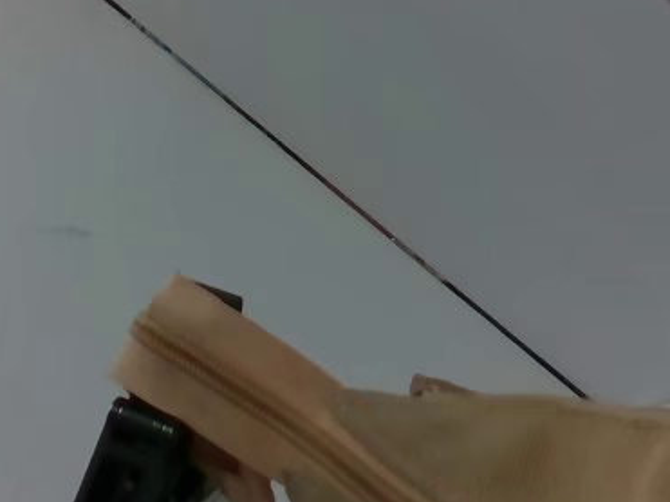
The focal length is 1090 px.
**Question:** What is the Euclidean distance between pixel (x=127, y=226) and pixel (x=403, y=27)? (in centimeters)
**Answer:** 28.8

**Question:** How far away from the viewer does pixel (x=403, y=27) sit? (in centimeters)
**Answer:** 67.1

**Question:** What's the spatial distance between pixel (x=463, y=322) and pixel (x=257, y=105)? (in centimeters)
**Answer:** 24.1

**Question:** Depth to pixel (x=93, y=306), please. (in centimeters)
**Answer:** 81.7

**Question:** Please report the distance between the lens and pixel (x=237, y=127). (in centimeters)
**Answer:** 87.6

